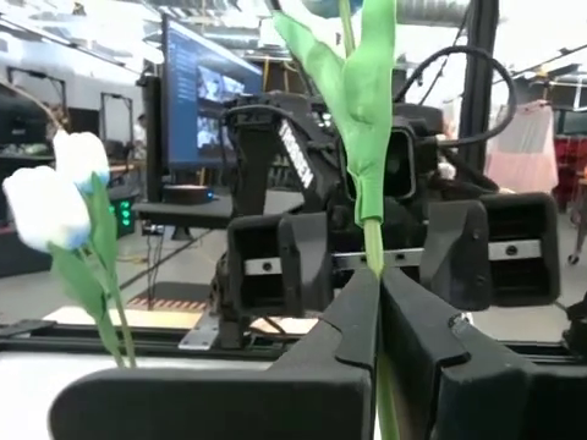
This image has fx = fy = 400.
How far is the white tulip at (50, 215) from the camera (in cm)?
22.4
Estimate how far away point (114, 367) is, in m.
0.61
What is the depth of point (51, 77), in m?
4.46
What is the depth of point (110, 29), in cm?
479.3
